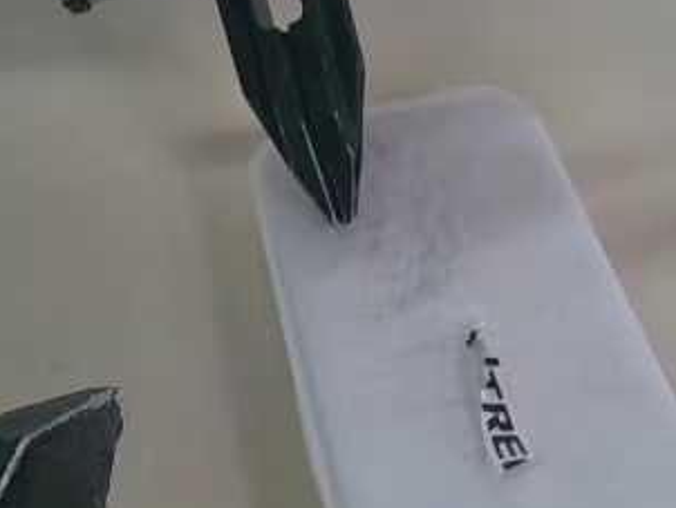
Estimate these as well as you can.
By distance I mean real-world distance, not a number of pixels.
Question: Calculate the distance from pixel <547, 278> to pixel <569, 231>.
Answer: 17 mm

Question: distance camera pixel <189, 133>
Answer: 294 mm

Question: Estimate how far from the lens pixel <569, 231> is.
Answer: 254 mm

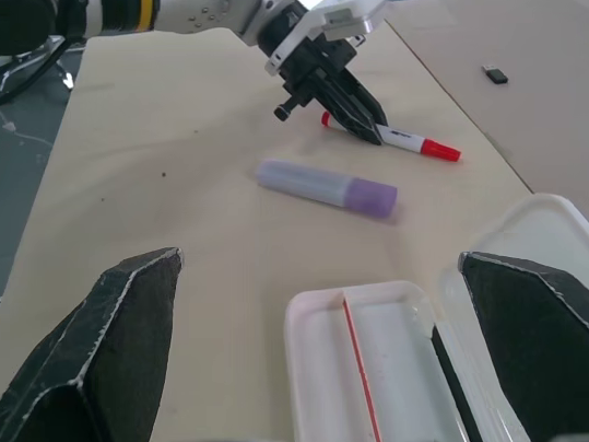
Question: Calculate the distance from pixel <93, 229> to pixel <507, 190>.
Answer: 323 mm

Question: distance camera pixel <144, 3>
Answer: 295 mm

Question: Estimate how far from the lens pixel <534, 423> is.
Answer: 78 mm

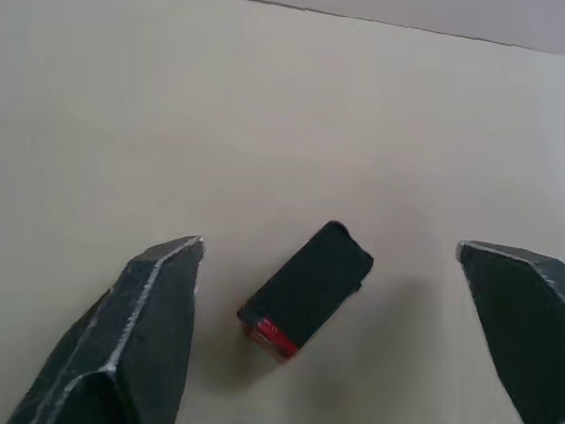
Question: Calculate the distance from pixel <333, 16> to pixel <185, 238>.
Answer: 101 mm

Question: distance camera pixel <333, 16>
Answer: 149 mm

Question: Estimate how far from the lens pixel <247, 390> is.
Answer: 98 mm

